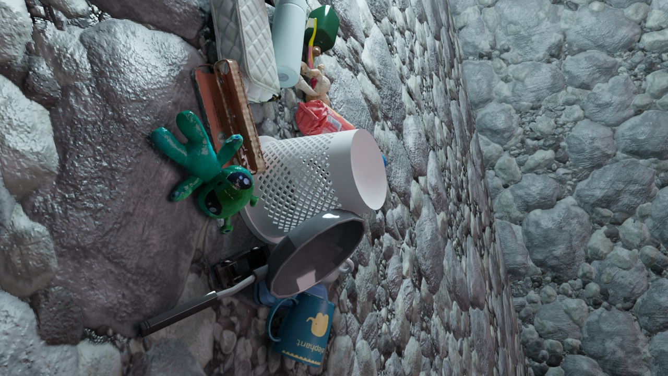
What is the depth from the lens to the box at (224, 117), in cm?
74.3
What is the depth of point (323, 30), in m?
1.050
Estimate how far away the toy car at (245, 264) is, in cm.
72.7
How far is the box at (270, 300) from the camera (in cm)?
85.6
